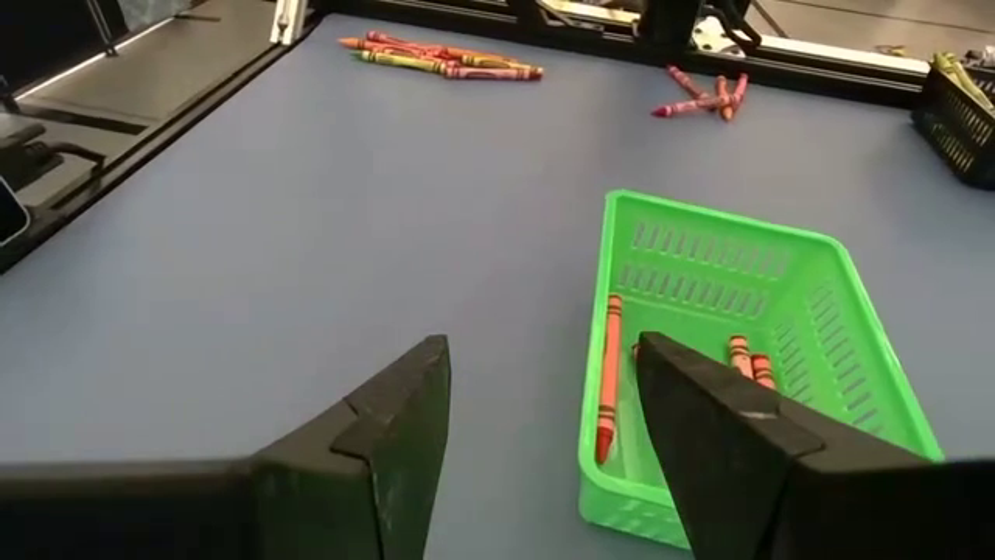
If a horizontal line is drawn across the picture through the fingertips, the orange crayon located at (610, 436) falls below it.
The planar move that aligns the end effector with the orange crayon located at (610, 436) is 0.04 m to the right and 0.07 m down.
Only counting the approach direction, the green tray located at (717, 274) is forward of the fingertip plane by 0.14 m.
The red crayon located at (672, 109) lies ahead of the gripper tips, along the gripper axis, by 0.38 m.
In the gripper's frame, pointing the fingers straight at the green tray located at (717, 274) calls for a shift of 0.10 m to the right and 0.03 m down.
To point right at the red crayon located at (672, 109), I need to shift 0.15 m to the right and 0.04 m up.
